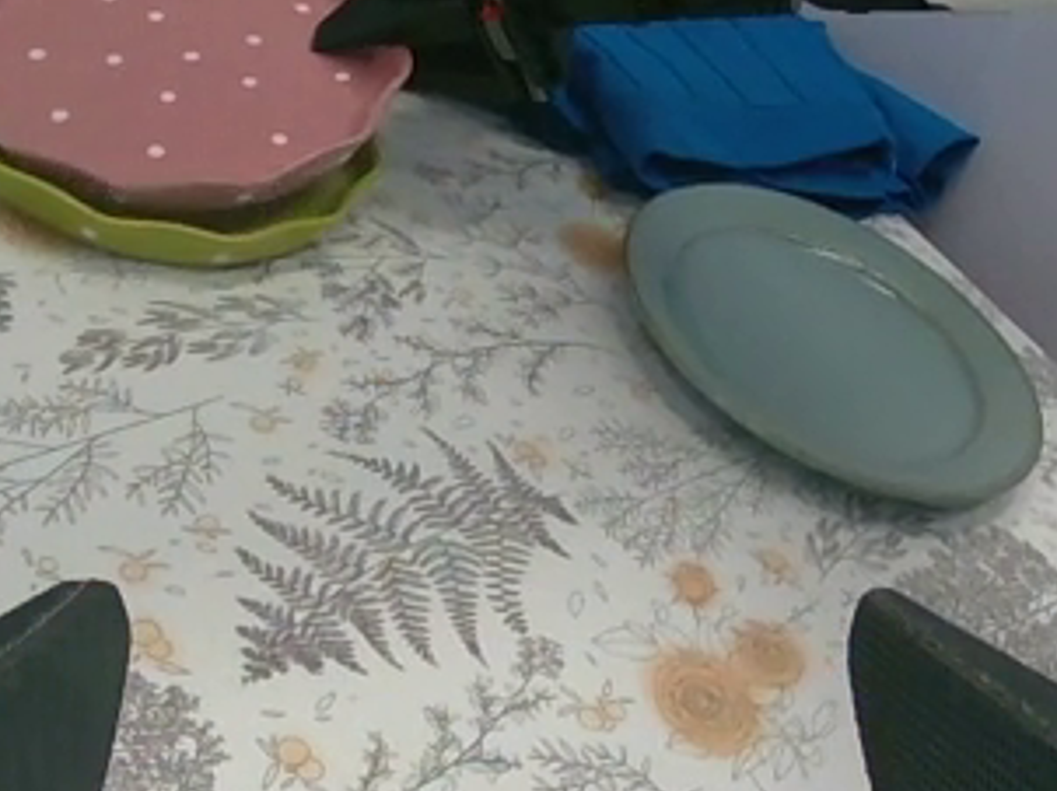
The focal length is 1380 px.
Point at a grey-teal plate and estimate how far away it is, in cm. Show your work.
Pixel: (803, 320)
Endpoints: (637, 215), (1024, 474)
Span in pixels = √((1024 − 637)² + (474 − 215)²) = 466 px
True span ≈ 21.6 cm
Distance from the camera = focal length × true span ÷ span in pixels = 1380 × 21.6 ÷ 466 = 64.0 cm
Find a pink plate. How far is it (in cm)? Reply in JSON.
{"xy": [124, 47], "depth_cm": 59.8}
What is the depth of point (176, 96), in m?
0.586
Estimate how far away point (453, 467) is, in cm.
52.4
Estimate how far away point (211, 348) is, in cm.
52.4
